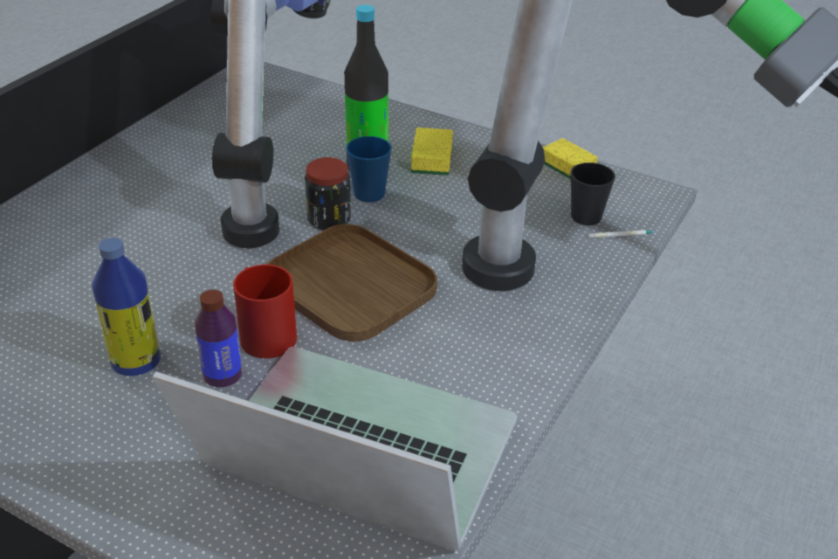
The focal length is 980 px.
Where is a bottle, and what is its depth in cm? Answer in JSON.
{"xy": [217, 341], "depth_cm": 128.6}
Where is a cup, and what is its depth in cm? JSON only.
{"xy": [590, 191], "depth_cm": 160.4}
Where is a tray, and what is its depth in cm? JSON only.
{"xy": [355, 281], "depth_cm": 152.1}
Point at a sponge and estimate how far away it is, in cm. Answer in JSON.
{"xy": [566, 156], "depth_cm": 176.9}
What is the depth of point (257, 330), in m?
1.352
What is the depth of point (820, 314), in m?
2.878
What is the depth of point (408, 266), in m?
1.553
